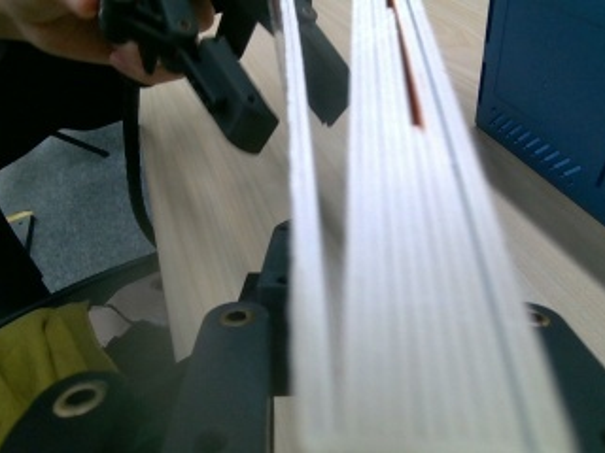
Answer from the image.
Input: depth from camera for pixel <588, 395>
(in mm) Answer in JSON.
Output: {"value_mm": 54}
Input: Checking: how far is pixel <51, 219> from my camera right now (mm)? Answer in JSON.
Output: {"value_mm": 1675}
Input: How far is pixel <205, 272> away from pixel <51, 219> (mm)? Answer in JSON.
Output: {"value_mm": 1748}
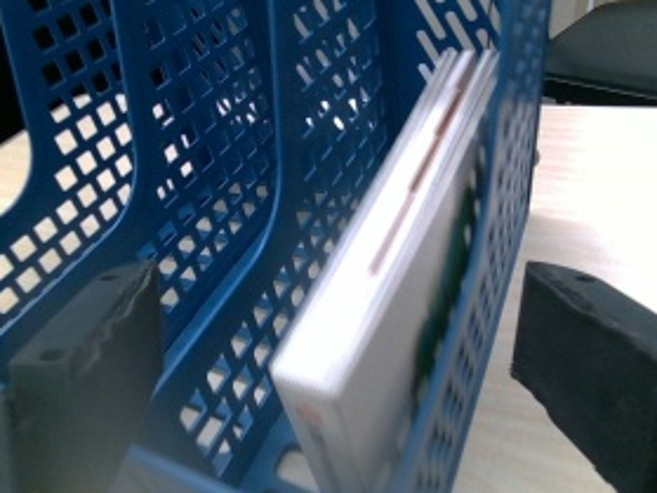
Input: depth from camera for pixel <417, 159>
(in mm) Answer in JSON.
Output: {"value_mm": 158}
Input: Checking: how far is pixel <71, 189> from my camera right now (mm)? Answer in JSON.
Output: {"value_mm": 302}
Input: How far is pixel <403, 171> away from pixel <382, 211> (mm)? Answer in JSON.
Output: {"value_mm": 19}
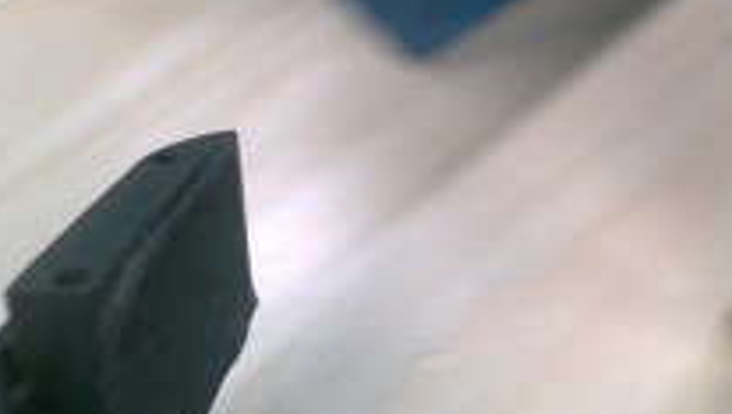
Input: depth from camera for pixel <348, 405>
(in mm) Answer in JSON.
Output: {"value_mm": 142}
Input: Checking: how far is pixel <68, 182> from my camera right now (mm)? Answer in JSON.
Output: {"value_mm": 152}
Input: How far is pixel <694, 161> away from pixel <68, 182> (mm)? Answer in JSON.
Output: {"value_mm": 137}
